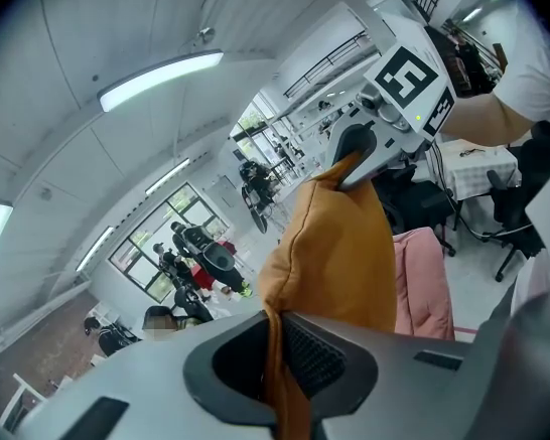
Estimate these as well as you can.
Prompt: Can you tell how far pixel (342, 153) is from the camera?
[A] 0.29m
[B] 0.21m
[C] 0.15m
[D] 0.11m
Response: [B]

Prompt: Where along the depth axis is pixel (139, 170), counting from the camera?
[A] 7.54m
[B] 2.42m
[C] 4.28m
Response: [B]

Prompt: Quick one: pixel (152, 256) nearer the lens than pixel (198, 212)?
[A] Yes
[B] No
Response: [A]

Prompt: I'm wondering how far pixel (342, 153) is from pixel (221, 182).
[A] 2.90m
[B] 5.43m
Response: [B]

